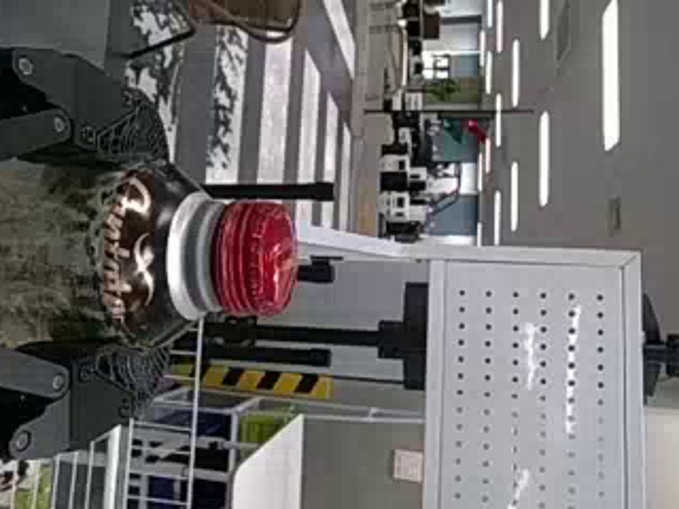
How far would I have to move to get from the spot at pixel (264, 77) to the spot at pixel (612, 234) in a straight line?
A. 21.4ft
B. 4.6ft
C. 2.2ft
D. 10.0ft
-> D
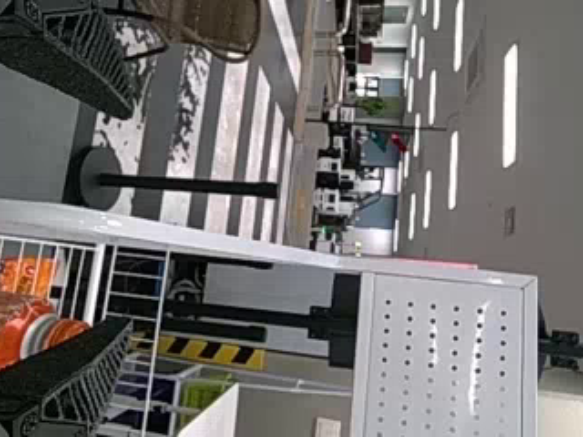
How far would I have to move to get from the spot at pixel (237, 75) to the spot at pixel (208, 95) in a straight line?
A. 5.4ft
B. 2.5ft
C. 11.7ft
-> B
